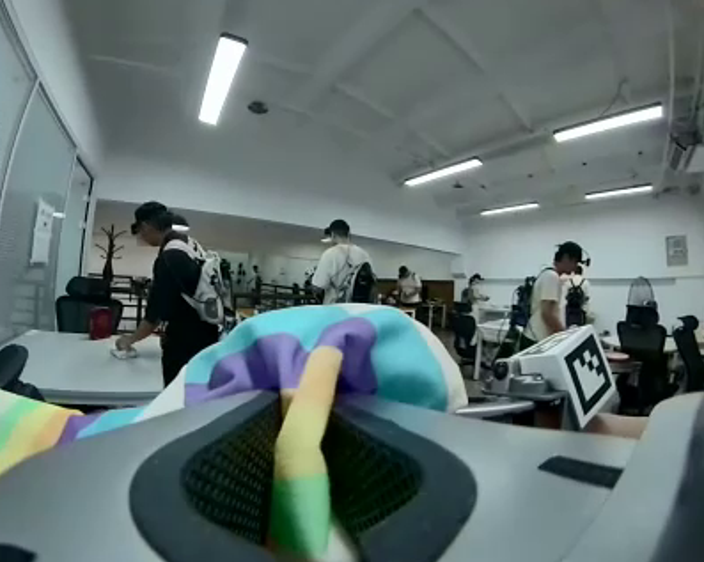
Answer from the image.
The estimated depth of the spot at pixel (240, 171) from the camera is three hundred forty-six centimetres.
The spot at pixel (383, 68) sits two hundred sixty centimetres from the camera.
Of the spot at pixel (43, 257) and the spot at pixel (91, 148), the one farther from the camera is the spot at pixel (91, 148).
